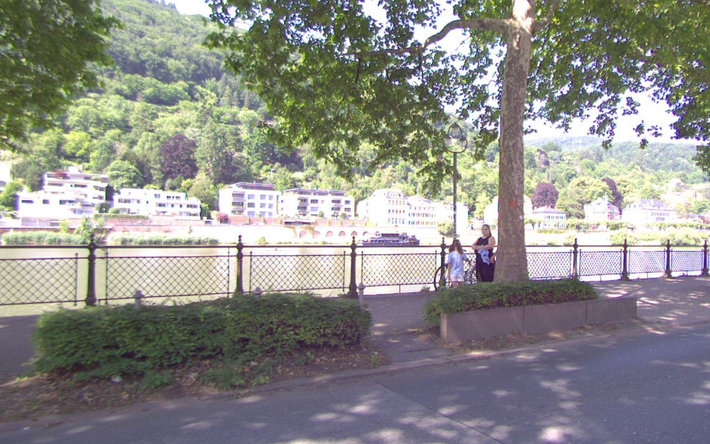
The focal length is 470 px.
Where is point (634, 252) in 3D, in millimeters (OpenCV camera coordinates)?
(9352, 969, 15497)

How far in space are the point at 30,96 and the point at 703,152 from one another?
26902 millimetres

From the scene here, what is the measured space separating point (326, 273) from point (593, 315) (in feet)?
17.3

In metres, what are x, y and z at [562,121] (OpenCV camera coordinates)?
(8.76, -4.08, 19.67)

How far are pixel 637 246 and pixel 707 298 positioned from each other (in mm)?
4765

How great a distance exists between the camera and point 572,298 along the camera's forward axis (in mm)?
7910

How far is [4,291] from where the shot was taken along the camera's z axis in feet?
25.6

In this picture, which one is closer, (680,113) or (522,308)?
(522,308)

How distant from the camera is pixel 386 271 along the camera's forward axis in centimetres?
1096

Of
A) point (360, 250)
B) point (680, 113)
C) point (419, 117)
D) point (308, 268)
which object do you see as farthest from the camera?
point (680, 113)

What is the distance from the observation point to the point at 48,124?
11.2 meters

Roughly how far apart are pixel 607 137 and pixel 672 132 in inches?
112

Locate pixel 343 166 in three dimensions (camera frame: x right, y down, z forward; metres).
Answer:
(-0.37, -1.83, 16.17)

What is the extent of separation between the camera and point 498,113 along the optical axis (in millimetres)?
8491

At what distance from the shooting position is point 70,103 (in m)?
12.1

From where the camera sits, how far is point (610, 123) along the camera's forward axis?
18149 millimetres

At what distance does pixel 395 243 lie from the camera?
1107 cm

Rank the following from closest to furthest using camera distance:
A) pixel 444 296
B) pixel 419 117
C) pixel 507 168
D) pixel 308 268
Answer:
1. pixel 444 296
2. pixel 507 168
3. pixel 308 268
4. pixel 419 117

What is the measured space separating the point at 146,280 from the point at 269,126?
15.4 feet

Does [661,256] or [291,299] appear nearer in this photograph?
[291,299]

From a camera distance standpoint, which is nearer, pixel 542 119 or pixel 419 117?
pixel 419 117

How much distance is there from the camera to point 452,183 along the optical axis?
11.3m

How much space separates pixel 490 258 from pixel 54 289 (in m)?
8.17
